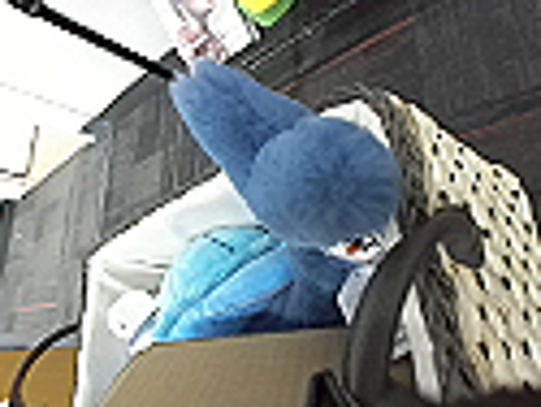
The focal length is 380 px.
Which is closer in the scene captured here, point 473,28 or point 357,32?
point 473,28

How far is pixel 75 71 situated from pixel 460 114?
1.452m

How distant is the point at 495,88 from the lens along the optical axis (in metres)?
0.626

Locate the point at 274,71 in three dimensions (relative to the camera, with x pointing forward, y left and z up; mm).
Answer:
(1054, -13, 367)

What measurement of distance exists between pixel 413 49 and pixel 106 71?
123.5 cm

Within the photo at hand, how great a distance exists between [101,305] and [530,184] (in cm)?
61.3

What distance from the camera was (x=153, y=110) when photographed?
1569 mm

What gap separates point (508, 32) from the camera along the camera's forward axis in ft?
2.069

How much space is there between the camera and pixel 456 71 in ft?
2.233

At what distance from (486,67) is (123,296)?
67.3cm

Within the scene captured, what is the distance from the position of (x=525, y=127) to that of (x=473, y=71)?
0.474 feet

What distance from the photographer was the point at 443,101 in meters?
0.685

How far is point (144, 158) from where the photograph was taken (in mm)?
1526

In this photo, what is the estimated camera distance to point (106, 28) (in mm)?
1206

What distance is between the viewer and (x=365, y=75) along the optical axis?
82.7cm

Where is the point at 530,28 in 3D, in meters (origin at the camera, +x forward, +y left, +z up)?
(0.606, -0.429, 0.289)

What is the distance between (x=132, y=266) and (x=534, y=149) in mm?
597

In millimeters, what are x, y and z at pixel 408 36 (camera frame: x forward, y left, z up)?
(769, -286, 343)

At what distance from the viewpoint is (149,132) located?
1.549 meters
